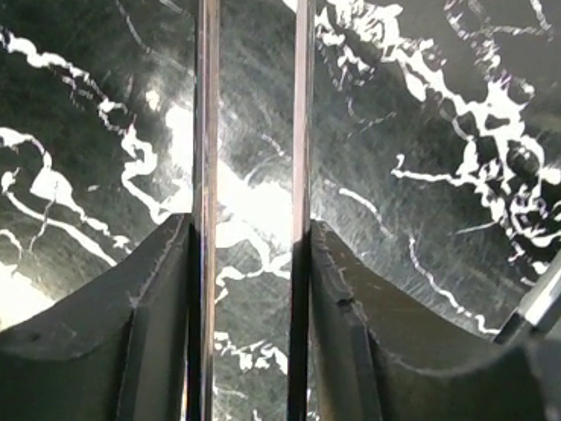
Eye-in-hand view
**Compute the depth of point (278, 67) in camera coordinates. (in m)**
0.293 metres

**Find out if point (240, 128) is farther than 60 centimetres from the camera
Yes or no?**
no

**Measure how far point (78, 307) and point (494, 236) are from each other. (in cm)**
30.6 centimetres

